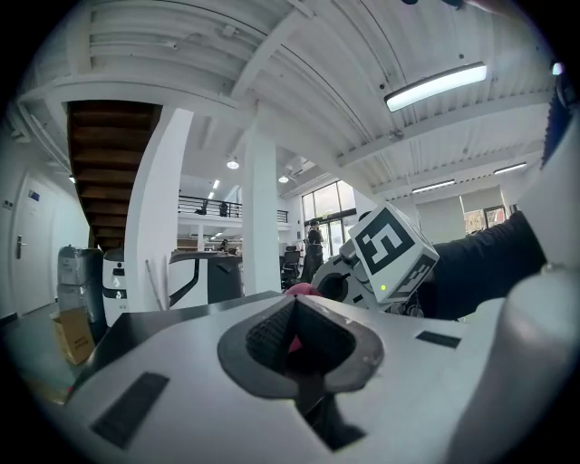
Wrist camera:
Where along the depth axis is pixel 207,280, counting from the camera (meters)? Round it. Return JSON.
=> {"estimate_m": 1.1}
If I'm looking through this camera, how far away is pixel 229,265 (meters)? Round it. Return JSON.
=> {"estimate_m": 1.2}
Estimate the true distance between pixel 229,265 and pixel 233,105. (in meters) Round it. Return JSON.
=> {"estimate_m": 1.5}
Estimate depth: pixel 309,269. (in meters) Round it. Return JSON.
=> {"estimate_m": 2.1}
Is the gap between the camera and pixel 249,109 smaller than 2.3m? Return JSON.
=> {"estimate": true}
